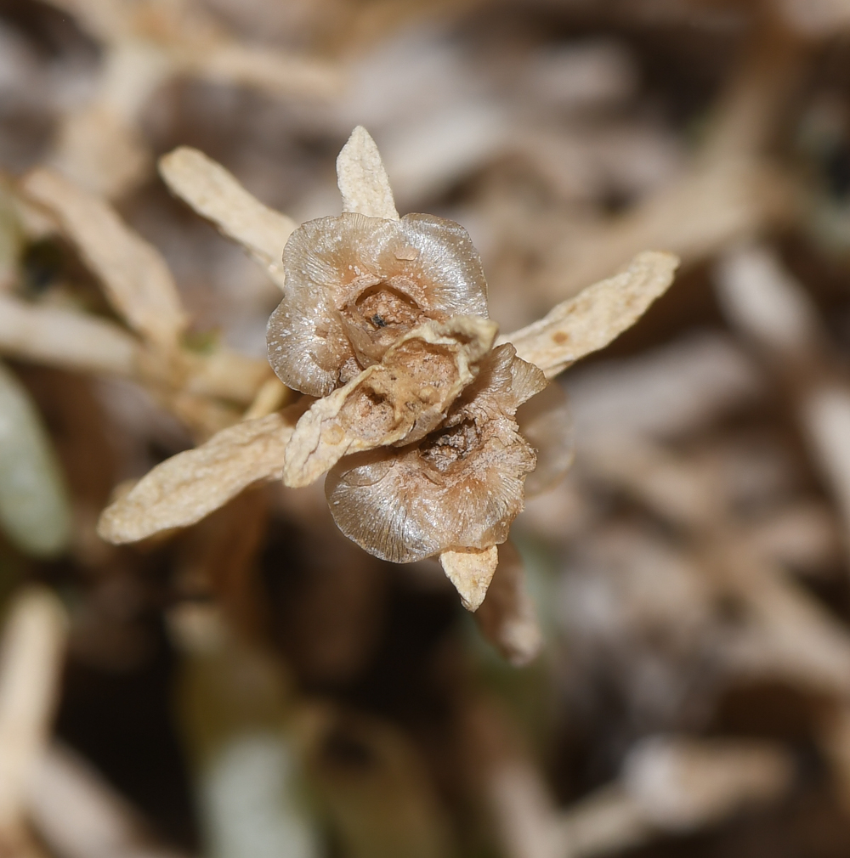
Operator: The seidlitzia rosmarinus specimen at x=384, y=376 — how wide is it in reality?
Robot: About 0.017 m
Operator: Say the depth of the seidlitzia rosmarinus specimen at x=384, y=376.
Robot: About 0.063 m
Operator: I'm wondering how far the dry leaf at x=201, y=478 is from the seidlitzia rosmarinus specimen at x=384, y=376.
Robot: About 0.009 m
